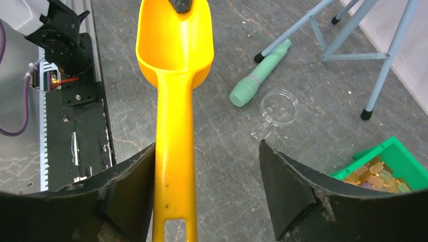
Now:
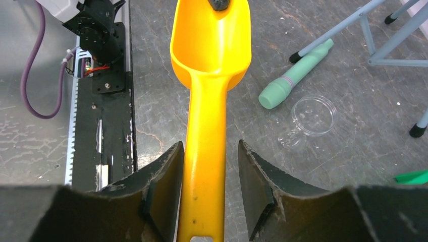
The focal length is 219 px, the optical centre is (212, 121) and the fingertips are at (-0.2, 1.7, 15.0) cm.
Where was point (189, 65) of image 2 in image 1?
[155, 65]
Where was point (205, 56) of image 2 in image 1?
[170, 56]
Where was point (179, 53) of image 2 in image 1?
[145, 55]
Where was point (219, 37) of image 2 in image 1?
[183, 37]
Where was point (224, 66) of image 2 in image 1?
[190, 64]
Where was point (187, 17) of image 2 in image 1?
[151, 20]
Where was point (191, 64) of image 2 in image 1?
[156, 64]
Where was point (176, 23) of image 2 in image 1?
[141, 27]
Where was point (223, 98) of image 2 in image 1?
[189, 93]
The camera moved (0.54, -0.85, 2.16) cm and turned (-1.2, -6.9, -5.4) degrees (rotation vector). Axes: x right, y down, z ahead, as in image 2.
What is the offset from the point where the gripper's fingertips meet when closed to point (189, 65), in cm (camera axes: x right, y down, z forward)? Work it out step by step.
Match in image 1: (155, 65)
Lens distortion: small
With the camera's turn undone = (155, 65) rotated by (1.2, 6.9, 5.4) degrees = (188, 58)
Shift in y = 58 − 65 = -7 px, too small to triangulate
Estimated depth ≈ 17.0 cm
Right of the camera = (x − centre x) × depth / focal length = (189 − 212) × 17.0 / 219 = -1.8 cm
Down from the camera = (y − centre y) × depth / focal length = (65 − 121) × 17.0 / 219 = -4.3 cm
Offset = (right, down, depth) − fingertips = (-1.8, -4.3, 17.0) − (-0.2, 1.7, 15.0) = (-1.6, -6.0, 2.0) cm
Between the fingers? no
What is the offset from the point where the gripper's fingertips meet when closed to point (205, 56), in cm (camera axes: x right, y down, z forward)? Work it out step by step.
Match in image 1: (170, 56)
Lens distortion: small
With the camera's turn undone = (170, 56) rotated by (1.2, 6.9, 5.4) degrees = (203, 50)
Shift in y = 50 − 56 = -6 px, too small to triangulate
Estimated depth ≈ 18.3 cm
Right of the camera = (x − centre x) × depth / focal length = (205 − 212) × 18.3 / 219 = -0.6 cm
Down from the camera = (y − centre y) × depth / focal length = (56 − 121) × 18.3 / 219 = -5.4 cm
Offset = (right, down, depth) − fingertips = (-0.6, -5.4, 18.3) − (-0.2, 1.7, 15.0) = (-0.4, -7.1, 3.3) cm
Between the fingers? no
